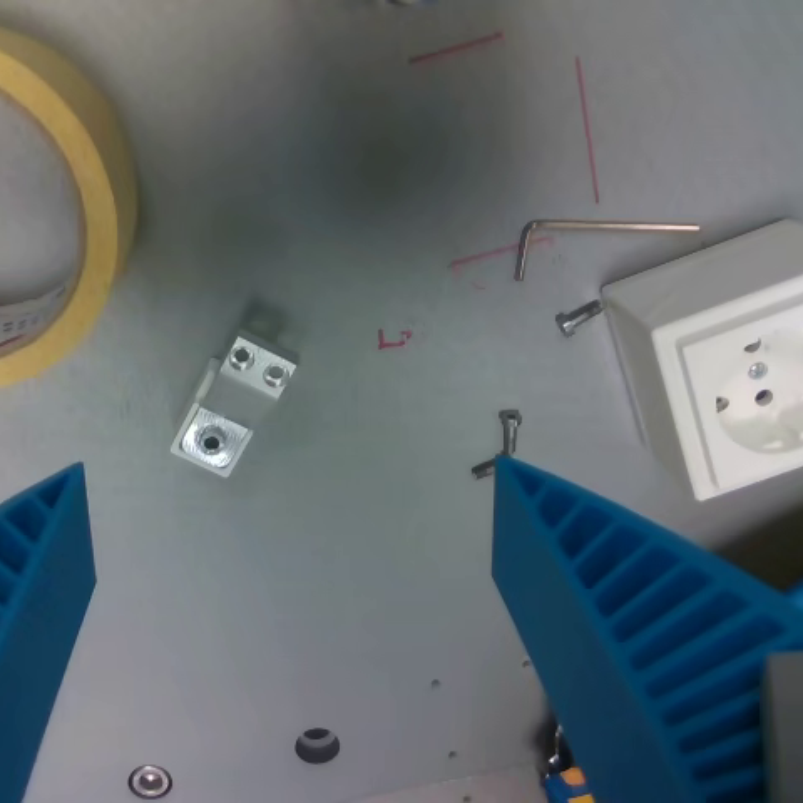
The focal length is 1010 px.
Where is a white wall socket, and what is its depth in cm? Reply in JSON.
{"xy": [715, 325], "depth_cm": 30.4}
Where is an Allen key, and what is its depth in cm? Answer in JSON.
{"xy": [532, 226], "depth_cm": 33.5}
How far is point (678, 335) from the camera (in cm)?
30.6
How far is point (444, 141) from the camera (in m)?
0.32
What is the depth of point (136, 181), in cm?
32.5
